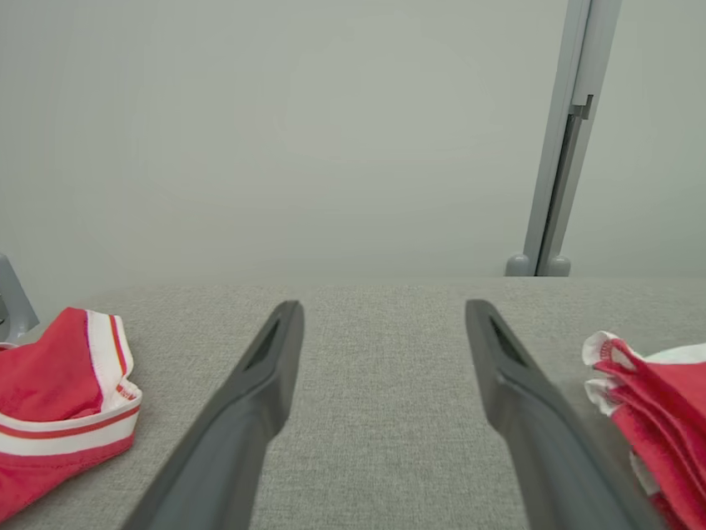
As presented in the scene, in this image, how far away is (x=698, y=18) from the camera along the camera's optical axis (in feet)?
1.690

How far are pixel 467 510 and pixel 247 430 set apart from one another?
6.07 inches

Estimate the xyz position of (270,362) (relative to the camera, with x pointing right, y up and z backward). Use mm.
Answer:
(-16, -20, -82)

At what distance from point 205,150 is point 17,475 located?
565 mm

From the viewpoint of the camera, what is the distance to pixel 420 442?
0.214m

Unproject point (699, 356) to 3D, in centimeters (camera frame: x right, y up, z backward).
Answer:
(19.0, -5.0, -20.0)

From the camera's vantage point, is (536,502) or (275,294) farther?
(275,294)

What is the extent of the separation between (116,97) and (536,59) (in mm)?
626

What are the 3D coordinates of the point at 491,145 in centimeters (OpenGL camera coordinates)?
(21.9, 18.9, -63.2)

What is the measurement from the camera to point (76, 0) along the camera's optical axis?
1.953ft

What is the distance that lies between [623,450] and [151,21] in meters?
0.731

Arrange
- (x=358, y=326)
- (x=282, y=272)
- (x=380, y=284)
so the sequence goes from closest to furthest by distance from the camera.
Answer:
(x=358, y=326) < (x=380, y=284) < (x=282, y=272)

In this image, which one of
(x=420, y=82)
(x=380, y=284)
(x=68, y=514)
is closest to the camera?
(x=68, y=514)

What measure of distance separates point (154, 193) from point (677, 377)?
29.58 inches

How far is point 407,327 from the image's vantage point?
31.6cm

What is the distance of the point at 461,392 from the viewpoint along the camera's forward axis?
0.803 ft

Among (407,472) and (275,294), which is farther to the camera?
(275,294)

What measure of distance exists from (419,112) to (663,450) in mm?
561

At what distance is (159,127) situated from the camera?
0.669 metres

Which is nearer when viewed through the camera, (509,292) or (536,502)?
(536,502)

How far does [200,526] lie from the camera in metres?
0.055

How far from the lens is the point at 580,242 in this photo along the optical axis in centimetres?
69.0

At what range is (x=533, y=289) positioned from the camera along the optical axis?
1.210 ft
